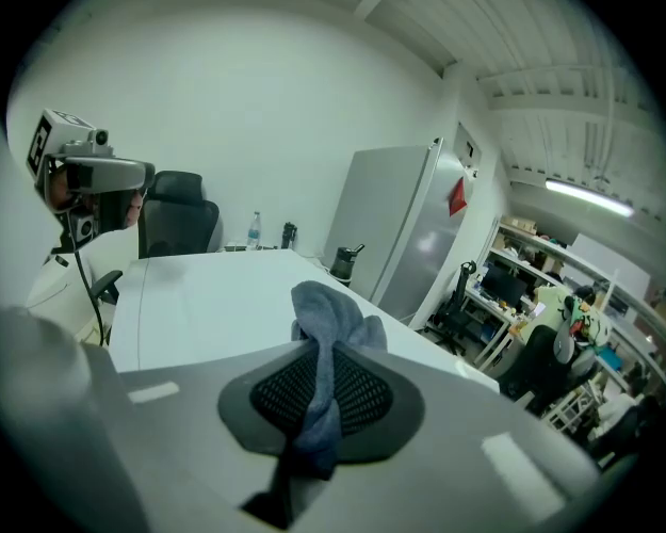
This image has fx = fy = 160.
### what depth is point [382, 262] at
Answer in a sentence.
Point [382, 262] lies at roughly 67.5 cm from the camera.

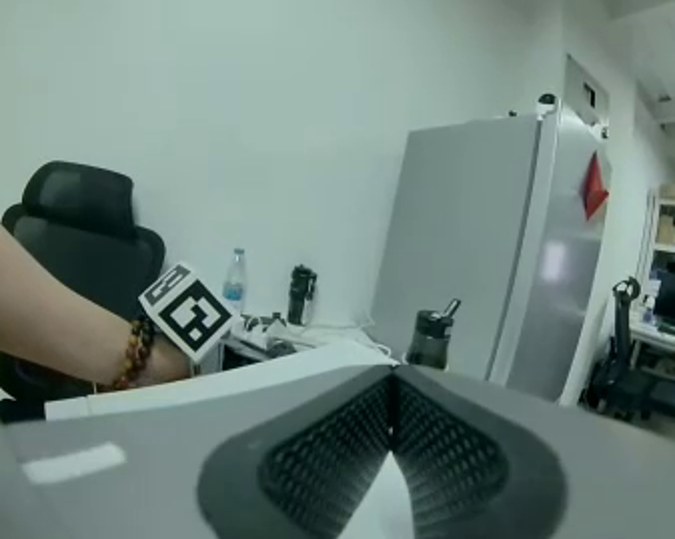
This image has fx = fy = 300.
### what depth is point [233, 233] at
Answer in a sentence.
Point [233, 233] lies at roughly 98.9 cm from the camera.

